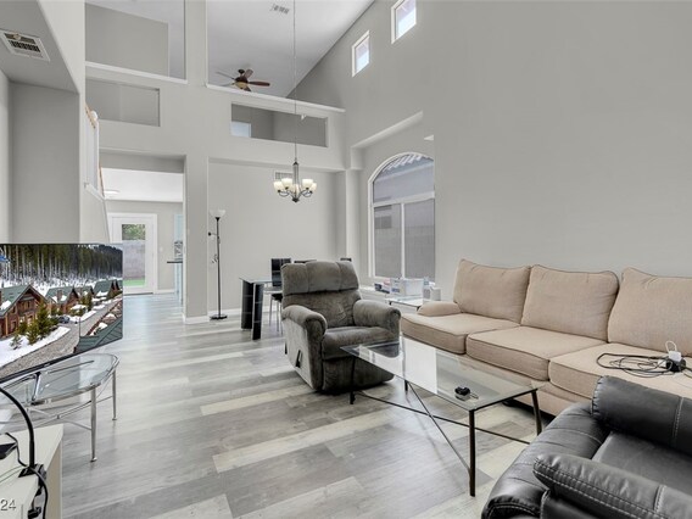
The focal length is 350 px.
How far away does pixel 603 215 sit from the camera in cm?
297

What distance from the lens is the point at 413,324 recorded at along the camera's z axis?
11.2 feet

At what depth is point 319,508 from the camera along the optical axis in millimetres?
1606

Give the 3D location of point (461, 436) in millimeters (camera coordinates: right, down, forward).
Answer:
(713, 1102, 2215)

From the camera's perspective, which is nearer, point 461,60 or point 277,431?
point 277,431

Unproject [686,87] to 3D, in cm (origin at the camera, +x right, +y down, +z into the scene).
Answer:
(236, -120, 251)

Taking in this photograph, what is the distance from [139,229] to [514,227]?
8.38 m

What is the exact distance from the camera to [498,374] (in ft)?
7.21

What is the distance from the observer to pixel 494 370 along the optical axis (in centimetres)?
226

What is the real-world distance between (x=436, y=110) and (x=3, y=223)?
4.45 m

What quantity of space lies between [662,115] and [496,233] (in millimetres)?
1591

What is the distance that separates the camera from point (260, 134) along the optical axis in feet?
26.5

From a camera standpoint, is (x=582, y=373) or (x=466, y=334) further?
(x=466, y=334)

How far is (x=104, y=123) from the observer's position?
4.92 meters

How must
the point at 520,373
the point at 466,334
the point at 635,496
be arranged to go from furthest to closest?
the point at 466,334 → the point at 520,373 → the point at 635,496

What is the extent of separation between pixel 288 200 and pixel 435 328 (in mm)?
4400

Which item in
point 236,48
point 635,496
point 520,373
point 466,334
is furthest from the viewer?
point 236,48

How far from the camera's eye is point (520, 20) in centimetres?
357

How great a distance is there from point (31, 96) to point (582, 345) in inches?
154

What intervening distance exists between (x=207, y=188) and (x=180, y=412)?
13.4ft

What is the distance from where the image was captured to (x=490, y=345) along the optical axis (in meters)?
2.65

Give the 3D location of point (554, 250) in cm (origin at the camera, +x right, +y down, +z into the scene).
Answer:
(193, -8, 333)

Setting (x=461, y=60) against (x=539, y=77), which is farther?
(x=461, y=60)
